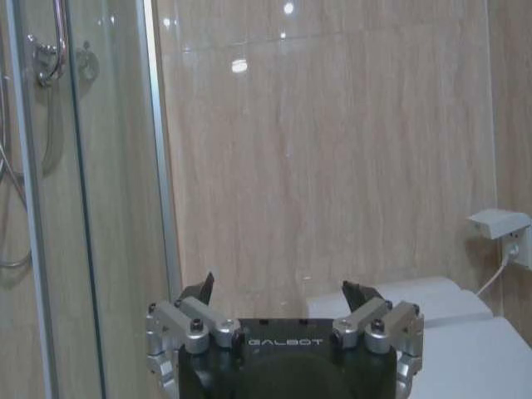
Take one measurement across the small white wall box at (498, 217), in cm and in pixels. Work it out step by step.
Real size ≈ 8.2 cm
Edge pixels: (495, 208), (505, 234)
Size in the image = √((505 − 495)² + (234 − 208)²) = 28 px
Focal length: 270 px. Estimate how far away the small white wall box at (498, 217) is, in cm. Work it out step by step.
Depth = focal length × real size / size in the image = 270 × 8.2 / 28 = 79.1 cm
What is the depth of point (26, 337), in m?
0.826
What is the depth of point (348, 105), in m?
0.856
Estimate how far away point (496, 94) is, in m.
0.854
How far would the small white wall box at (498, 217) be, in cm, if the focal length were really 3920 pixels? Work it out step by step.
Depth = focal length × real size / size in the image = 3920 × 8.2 / 28 = 1148.0 cm
